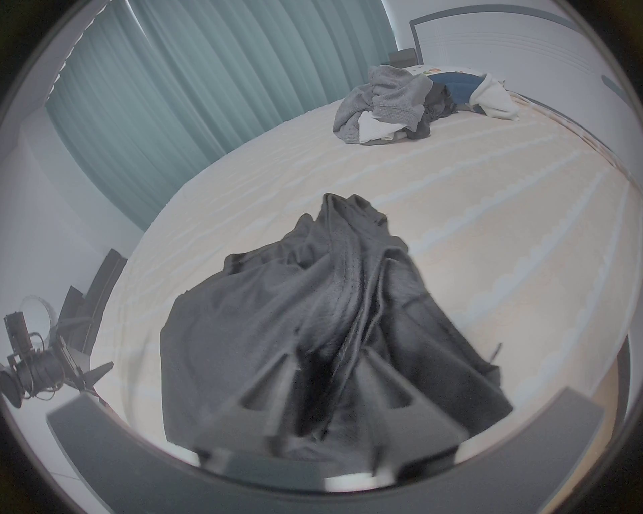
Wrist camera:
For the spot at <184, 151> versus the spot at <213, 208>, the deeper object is the spot at <184, 151>.
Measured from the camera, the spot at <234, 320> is 17.6 cm away.
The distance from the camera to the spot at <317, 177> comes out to 28.7 cm.
